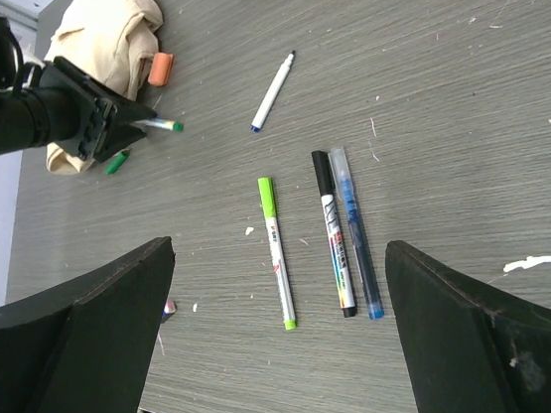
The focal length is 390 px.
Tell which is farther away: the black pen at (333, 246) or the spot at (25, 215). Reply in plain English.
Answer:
From the camera's viewpoint, the farther of the black pen at (333, 246) and the spot at (25, 215) is the spot at (25, 215).
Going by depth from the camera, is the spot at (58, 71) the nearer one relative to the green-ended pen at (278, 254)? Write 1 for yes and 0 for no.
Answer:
0
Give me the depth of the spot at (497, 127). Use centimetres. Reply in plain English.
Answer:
From where the picture was taken, the spot at (497, 127) is about 26.2 cm away.
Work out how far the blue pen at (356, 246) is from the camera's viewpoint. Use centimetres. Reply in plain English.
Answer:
The distance between the lens and the blue pen at (356, 246) is 30.5 cm.
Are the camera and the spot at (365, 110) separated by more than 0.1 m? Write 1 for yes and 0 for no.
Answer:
1
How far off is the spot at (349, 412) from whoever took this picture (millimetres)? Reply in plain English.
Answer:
The spot at (349, 412) appears at a camera distance of 298 mm.
